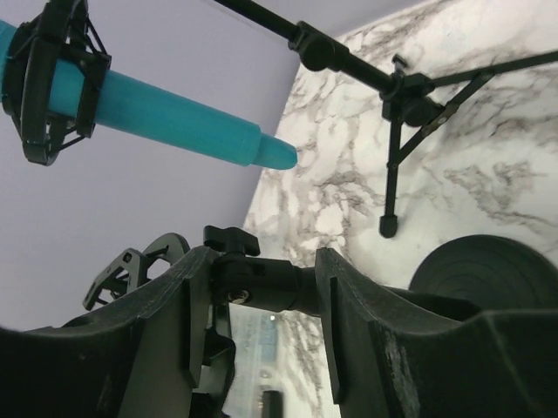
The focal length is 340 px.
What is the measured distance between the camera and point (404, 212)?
0.31m

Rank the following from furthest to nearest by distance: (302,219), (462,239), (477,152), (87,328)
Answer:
(302,219)
(477,152)
(462,239)
(87,328)

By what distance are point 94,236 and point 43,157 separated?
475 millimetres

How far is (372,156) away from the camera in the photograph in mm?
373

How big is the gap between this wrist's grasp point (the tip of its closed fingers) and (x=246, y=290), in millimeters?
17

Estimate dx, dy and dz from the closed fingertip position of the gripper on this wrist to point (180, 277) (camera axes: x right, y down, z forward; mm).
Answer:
(-25, 1, -44)

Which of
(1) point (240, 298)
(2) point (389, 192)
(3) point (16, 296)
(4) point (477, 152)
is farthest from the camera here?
(3) point (16, 296)

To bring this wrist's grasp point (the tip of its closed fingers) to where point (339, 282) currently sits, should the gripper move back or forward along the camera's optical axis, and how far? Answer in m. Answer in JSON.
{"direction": "back", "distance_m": 0.049}

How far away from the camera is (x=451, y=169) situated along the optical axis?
10.99 inches

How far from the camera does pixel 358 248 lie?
354 millimetres

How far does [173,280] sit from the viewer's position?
102 millimetres

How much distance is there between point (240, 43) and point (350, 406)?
25.58 inches

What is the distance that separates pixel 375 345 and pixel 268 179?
55.7 cm

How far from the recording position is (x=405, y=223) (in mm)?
307

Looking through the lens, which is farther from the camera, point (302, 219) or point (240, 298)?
point (302, 219)

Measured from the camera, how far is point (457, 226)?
261 millimetres

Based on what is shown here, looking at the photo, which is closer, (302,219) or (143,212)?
(302,219)

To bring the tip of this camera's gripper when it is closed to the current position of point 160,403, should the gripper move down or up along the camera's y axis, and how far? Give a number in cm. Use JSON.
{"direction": "down", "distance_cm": 2.4}

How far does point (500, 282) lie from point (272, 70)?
0.56m

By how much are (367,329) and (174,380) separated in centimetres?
5.2

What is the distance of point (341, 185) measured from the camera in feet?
1.35

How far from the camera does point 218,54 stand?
24.10 inches

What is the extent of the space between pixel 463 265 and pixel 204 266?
0.616 feet

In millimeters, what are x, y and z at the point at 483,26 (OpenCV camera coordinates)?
(172, -157, 287)

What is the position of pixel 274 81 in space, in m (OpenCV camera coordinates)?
(-0.014, -0.250, 0.659)

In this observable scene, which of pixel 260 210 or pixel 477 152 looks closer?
pixel 477 152

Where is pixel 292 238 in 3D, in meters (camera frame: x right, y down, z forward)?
(0.016, 0.038, 0.483)
